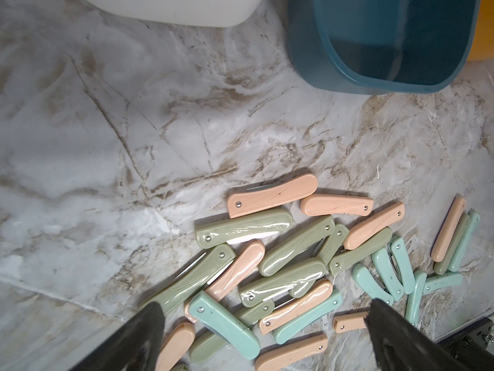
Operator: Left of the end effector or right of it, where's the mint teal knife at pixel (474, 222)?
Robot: Right
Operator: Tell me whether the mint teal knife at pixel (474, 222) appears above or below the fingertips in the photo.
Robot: Above
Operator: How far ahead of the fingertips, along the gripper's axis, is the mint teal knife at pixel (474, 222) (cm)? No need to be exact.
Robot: 22 cm
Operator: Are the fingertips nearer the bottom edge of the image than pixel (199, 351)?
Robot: No
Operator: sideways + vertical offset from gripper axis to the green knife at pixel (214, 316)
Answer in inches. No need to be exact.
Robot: Left 2 in, down 4 in
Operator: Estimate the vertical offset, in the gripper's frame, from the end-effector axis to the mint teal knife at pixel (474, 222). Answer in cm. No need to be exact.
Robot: Down 10 cm
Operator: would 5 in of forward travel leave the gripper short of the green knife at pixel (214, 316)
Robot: No
